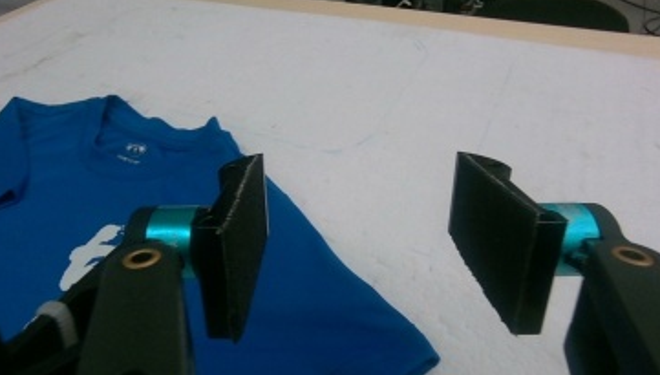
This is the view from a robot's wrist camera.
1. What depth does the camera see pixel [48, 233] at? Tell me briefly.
Pixel [48, 233] lies at roughly 0.251 m from the camera.
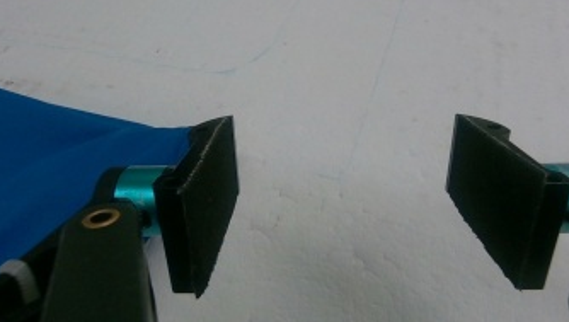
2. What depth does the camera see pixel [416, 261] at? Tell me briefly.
Pixel [416, 261] lies at roughly 0.145 m from the camera.
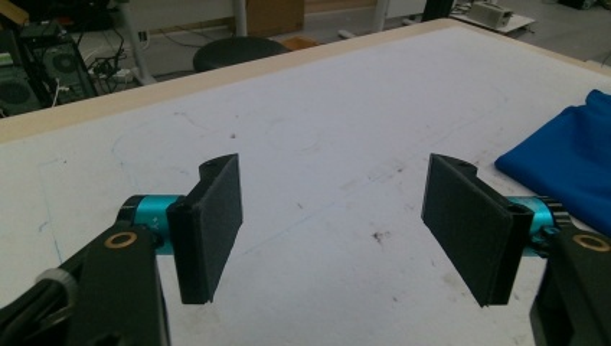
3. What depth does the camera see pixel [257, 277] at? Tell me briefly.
Pixel [257, 277] lies at roughly 0.187 m from the camera.
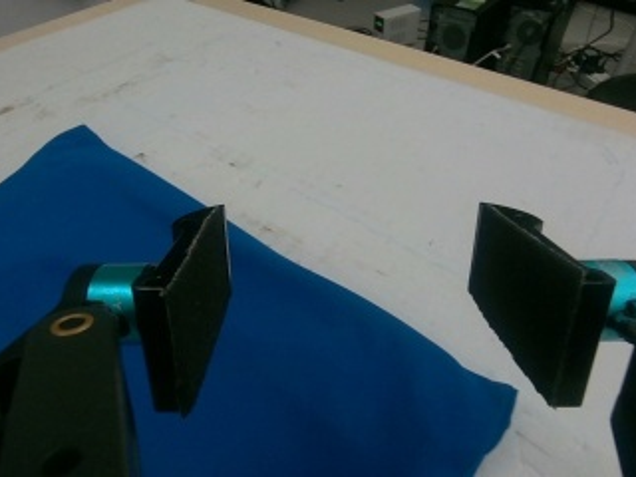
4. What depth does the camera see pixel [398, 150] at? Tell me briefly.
Pixel [398, 150] lies at roughly 0.328 m from the camera.
